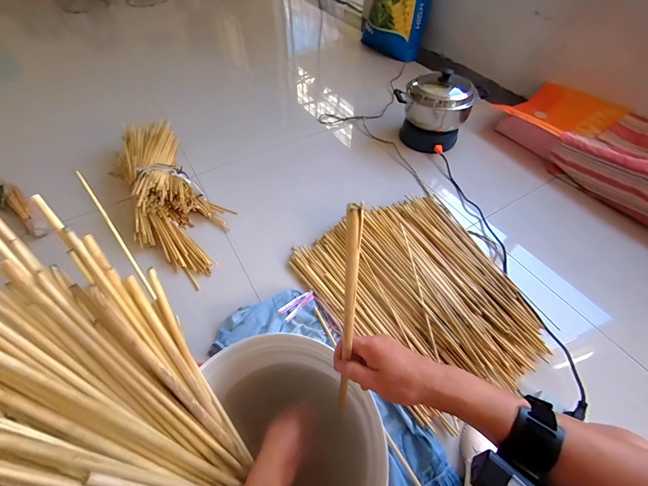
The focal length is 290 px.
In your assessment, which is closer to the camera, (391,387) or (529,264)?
(391,387)

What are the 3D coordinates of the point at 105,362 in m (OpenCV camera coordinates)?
(-0.255, 0.139, 0.340)

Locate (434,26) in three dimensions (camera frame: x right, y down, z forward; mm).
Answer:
(772, -1518, 2039)

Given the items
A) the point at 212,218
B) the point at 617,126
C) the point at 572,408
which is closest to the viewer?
the point at 572,408

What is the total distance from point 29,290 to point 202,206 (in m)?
0.810

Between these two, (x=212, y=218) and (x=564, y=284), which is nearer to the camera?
(x=212, y=218)

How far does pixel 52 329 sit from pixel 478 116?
70.75 inches

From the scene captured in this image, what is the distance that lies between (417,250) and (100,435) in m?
0.837

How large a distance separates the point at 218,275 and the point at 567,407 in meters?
0.996

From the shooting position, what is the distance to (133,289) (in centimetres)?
34.7

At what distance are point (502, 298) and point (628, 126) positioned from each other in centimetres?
116.2

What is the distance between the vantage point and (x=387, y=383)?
315 mm

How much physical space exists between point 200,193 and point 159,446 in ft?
3.077

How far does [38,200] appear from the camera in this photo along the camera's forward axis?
31.4 cm

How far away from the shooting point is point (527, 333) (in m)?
0.800

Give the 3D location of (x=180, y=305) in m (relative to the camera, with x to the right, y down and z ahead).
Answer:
(-0.412, 0.180, 0.835)

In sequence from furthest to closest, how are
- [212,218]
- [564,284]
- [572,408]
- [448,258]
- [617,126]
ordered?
[564,284], [617,126], [212,218], [448,258], [572,408]

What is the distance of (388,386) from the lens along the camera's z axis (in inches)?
12.35

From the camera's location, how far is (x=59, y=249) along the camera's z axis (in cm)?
105.4

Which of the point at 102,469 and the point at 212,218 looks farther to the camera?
the point at 212,218

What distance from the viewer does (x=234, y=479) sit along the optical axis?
0.388 metres

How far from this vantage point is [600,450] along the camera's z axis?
252 mm

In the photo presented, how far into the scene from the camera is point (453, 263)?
0.930m
